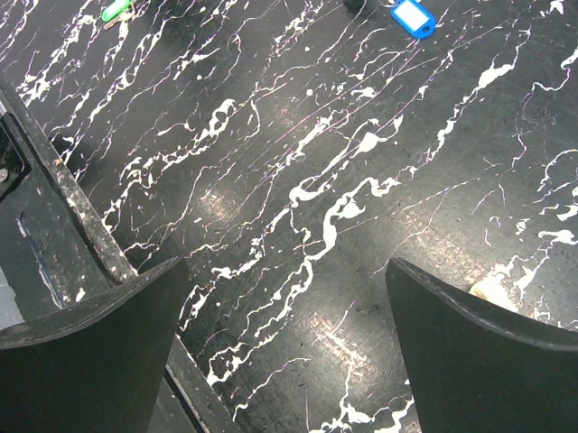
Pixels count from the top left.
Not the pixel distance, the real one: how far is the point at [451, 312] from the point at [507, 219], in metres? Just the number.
0.206

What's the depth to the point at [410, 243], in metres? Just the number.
0.280

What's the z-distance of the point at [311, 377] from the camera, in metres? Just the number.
0.287

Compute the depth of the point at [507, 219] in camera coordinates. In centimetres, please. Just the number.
25.9

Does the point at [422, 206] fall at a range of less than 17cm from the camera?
nope

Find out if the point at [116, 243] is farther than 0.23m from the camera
yep

